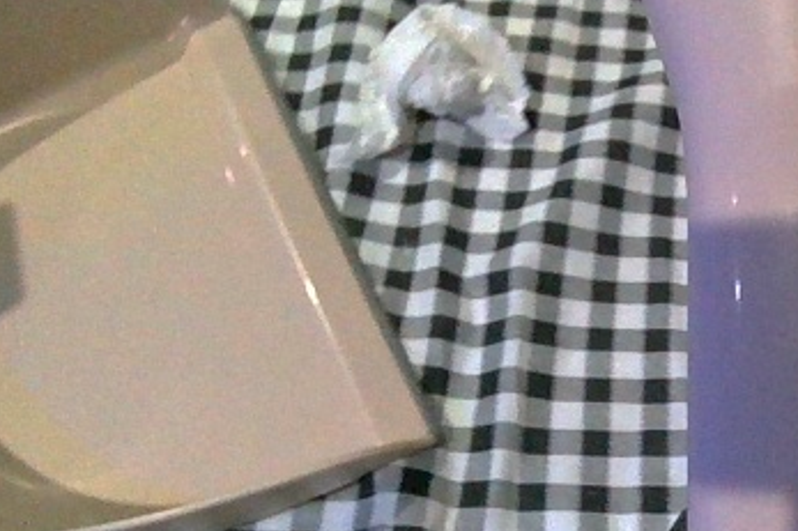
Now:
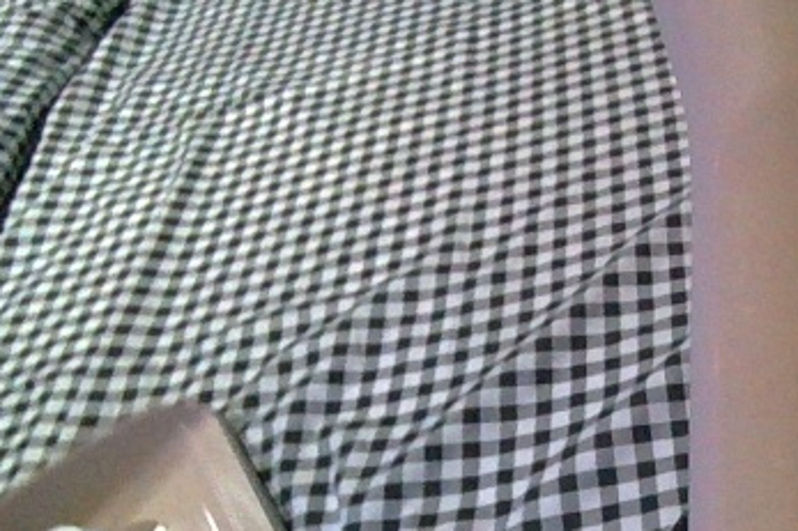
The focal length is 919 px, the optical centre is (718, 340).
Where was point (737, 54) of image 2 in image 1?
moved
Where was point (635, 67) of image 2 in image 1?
out of view
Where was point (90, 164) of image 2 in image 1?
out of view
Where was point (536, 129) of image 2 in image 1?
out of view
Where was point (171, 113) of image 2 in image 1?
out of view
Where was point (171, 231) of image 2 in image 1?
out of view
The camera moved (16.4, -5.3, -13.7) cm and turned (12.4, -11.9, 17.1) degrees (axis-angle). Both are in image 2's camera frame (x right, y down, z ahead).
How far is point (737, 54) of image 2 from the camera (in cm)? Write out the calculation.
In image 1: it moved, so can't triangulate
Depth ≈ 9.3 cm
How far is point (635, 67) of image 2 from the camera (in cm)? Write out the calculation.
In image 1: out of view, so can't triangulate
Depth ≈ 73.9 cm
